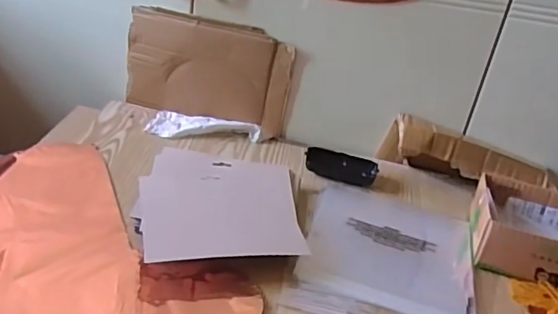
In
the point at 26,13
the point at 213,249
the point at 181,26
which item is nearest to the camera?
the point at 213,249

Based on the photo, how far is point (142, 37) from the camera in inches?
34.44

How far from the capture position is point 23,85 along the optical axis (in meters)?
1.106

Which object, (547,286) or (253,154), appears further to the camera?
(253,154)

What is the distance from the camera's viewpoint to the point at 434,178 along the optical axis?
86.3cm

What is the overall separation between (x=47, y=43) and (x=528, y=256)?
975 millimetres

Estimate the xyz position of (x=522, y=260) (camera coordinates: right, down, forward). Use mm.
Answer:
(296, 126, 694)

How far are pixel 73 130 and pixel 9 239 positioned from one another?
26.5cm

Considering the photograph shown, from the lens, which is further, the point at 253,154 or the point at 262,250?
the point at 253,154

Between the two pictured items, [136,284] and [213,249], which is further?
[213,249]

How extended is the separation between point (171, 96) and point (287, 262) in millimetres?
408

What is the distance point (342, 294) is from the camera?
2.065ft

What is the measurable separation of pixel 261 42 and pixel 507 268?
0.468 metres

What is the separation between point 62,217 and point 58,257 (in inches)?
2.73

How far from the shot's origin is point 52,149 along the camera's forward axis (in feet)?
2.554

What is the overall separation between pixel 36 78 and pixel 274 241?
74.1 centimetres

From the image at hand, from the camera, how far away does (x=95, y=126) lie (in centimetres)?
85.4

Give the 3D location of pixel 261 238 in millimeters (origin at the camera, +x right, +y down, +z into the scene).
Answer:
(-24, 101, 670)

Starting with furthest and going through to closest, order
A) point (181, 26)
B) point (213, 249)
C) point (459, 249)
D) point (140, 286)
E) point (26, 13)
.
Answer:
point (26, 13), point (181, 26), point (459, 249), point (213, 249), point (140, 286)

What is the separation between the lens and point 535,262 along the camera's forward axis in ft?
2.264

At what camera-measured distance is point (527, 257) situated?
690 millimetres

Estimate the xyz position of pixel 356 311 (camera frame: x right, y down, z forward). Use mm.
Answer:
(83, 169, 612)

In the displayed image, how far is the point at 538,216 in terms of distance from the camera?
2.565 ft
